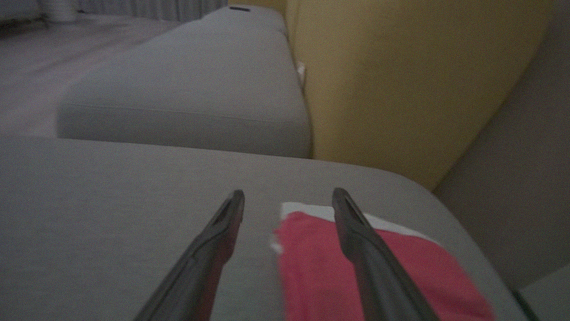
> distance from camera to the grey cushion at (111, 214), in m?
0.193 m
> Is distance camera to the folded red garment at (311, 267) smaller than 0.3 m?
yes
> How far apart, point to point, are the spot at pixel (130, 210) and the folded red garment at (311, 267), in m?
0.174 m
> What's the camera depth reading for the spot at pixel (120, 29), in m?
2.301 m
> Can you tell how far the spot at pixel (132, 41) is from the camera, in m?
1.996 m
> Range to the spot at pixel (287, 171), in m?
0.292 m
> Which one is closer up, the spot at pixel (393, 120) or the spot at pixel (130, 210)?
the spot at pixel (130, 210)
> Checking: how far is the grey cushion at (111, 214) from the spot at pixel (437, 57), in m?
0.464 m
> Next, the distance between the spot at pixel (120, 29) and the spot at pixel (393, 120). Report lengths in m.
3.147 m
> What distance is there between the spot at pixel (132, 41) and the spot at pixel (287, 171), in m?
2.563 m
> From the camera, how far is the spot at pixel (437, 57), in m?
0.326 m
